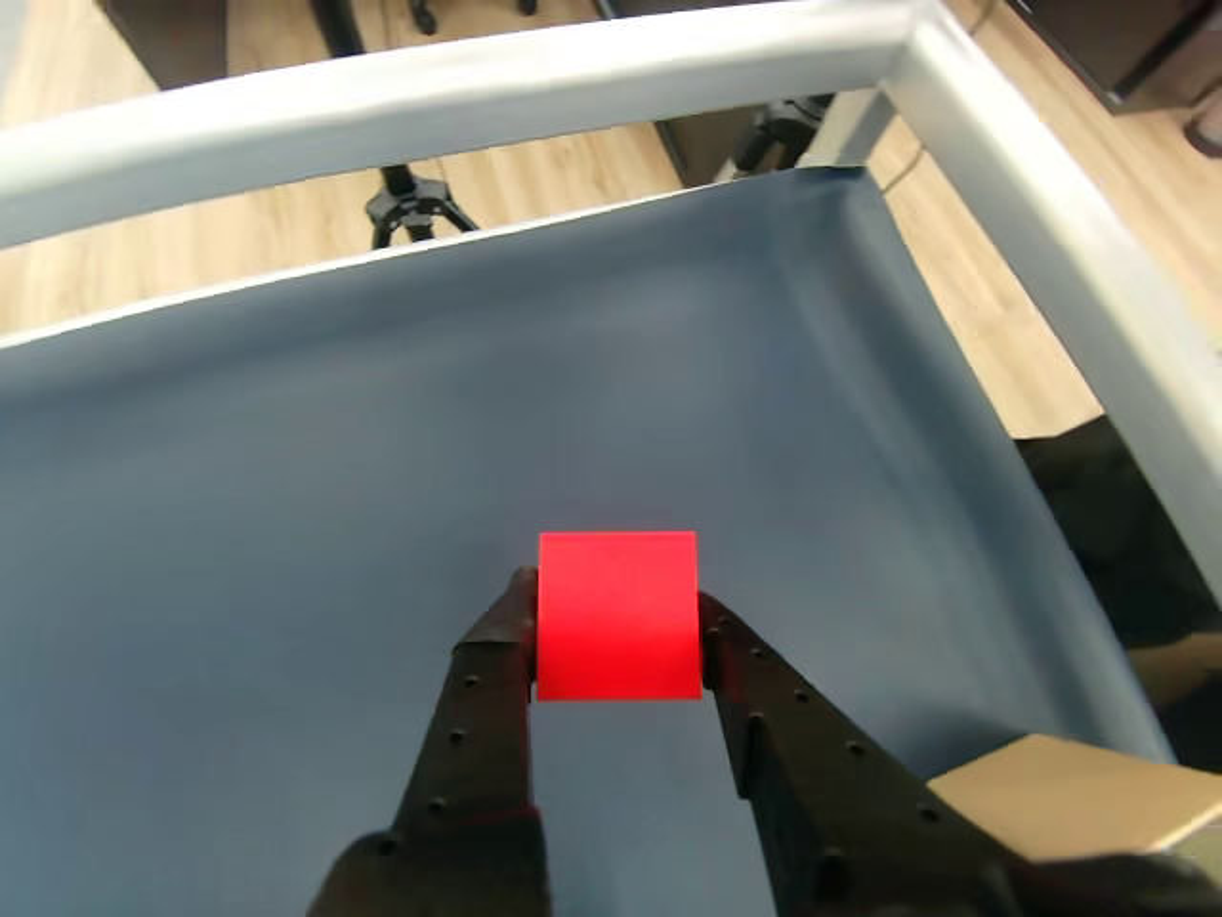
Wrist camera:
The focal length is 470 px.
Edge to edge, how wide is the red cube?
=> I'd estimate 3.9 cm.
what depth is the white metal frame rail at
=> The camera is 19.7 cm from the white metal frame rail.
